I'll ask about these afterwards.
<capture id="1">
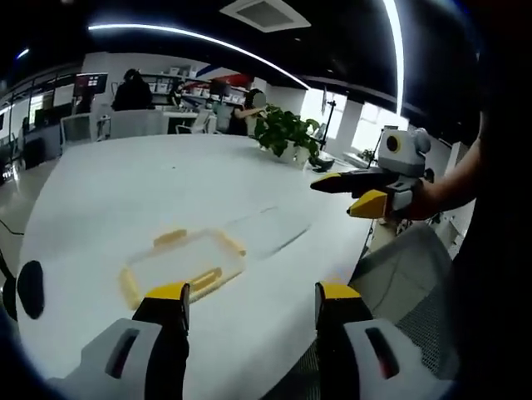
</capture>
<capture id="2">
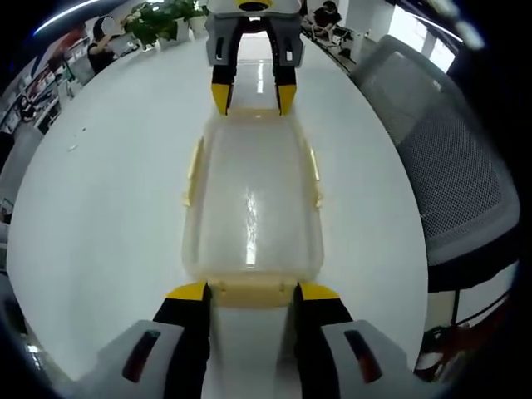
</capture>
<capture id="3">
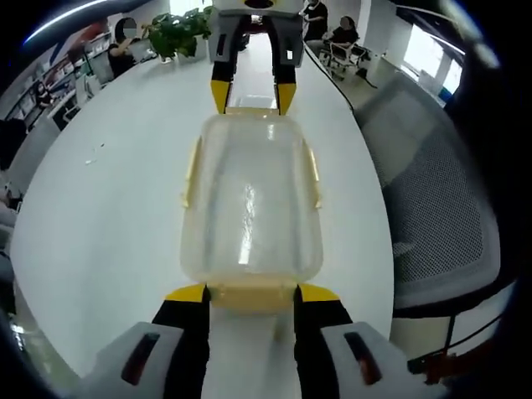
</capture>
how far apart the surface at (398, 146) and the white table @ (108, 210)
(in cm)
~55.4 centimeters
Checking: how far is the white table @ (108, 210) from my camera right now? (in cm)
~20.2 centimeters
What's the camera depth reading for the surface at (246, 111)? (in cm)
~18.5 centimeters
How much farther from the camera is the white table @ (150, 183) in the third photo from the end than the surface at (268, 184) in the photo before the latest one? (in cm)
26.5 centimeters
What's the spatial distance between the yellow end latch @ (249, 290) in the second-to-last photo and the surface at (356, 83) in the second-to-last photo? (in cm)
~47.2 centimeters
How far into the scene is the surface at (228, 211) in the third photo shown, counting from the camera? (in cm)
~19.0 centimeters
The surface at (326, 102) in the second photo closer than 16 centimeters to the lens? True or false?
false
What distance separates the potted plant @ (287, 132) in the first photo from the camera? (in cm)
~81.1 centimeters
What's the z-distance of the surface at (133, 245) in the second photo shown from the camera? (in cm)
~13.2 centimeters
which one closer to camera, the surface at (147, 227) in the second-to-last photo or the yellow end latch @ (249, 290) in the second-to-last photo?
the yellow end latch @ (249, 290) in the second-to-last photo
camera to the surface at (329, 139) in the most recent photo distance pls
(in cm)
~30.0 centimeters
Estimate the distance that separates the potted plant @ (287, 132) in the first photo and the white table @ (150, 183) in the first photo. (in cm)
~65.2 centimeters
